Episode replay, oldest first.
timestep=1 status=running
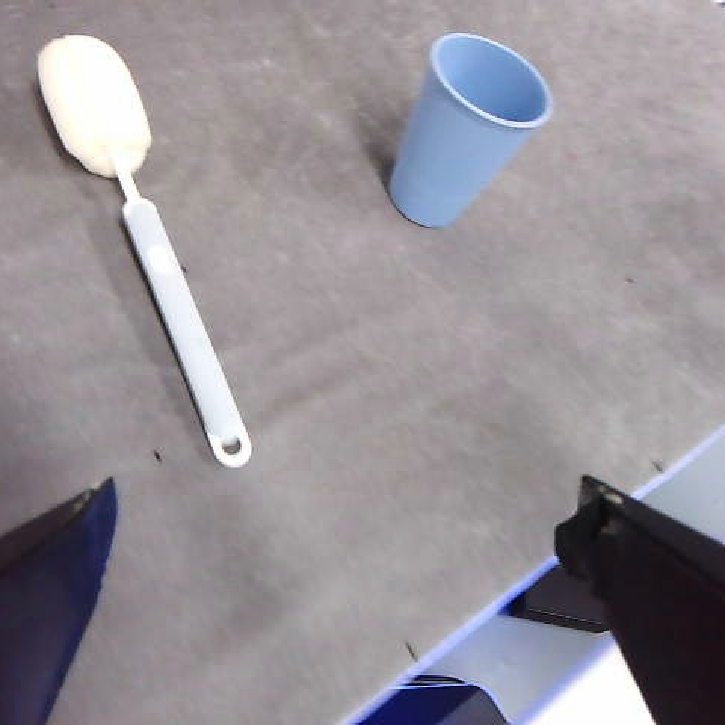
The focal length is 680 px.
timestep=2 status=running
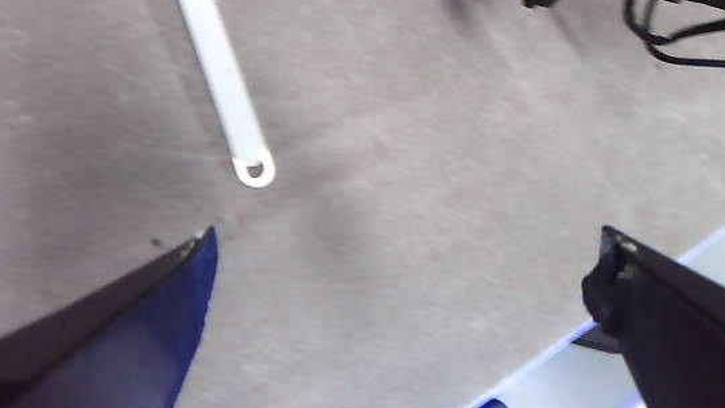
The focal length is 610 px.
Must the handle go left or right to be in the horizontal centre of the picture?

right

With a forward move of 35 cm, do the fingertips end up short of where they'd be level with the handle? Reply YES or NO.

NO

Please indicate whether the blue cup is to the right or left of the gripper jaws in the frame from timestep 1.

right

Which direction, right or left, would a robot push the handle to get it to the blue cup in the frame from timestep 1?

right

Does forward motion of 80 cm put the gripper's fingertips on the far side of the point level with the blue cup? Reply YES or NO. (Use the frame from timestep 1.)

YES

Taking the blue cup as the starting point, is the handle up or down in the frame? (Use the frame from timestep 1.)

down

